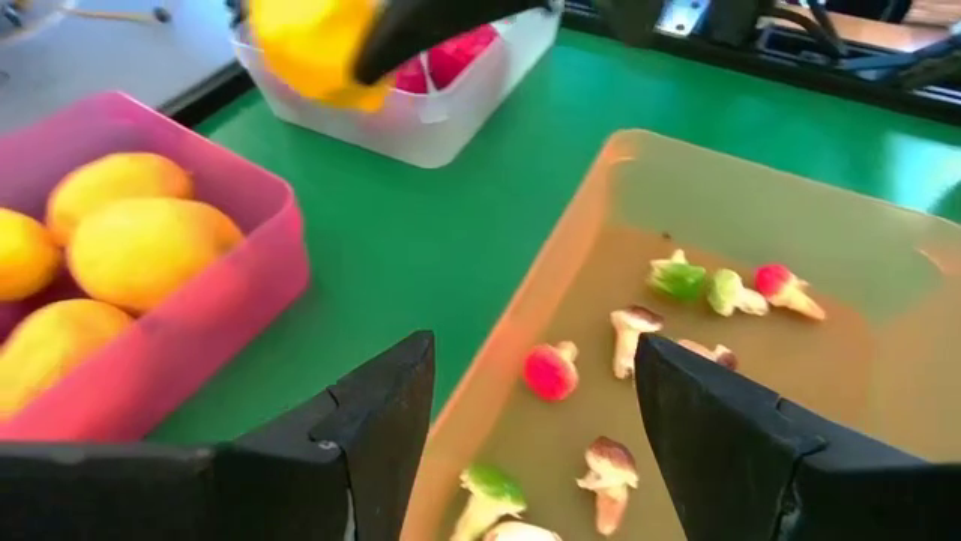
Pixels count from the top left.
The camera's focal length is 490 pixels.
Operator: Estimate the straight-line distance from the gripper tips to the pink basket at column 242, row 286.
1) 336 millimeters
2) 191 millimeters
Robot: 2
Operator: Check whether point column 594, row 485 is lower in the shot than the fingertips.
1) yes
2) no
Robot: 1
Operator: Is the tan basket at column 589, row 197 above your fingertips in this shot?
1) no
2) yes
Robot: 2
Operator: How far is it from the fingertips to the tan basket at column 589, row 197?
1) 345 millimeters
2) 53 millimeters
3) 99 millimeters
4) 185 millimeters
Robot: 4
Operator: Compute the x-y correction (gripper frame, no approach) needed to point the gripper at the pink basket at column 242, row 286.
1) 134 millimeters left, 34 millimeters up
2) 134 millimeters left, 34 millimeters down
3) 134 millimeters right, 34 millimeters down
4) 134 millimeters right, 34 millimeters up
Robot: 2
